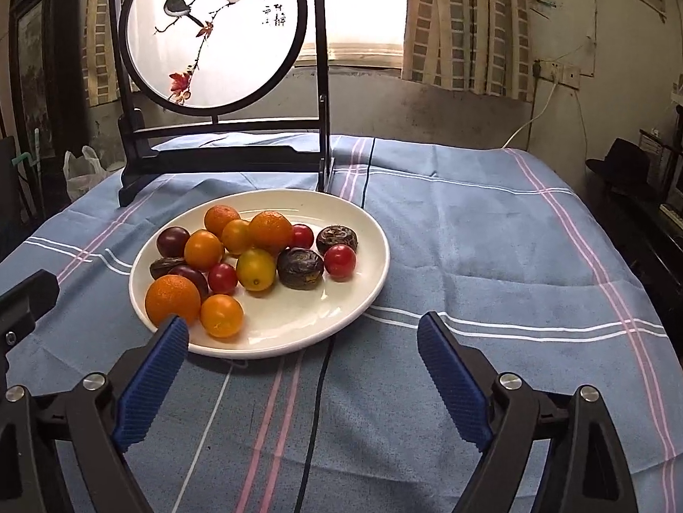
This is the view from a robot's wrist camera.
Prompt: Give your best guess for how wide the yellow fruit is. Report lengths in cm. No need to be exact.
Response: 4

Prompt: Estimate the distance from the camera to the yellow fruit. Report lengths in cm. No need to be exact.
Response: 27

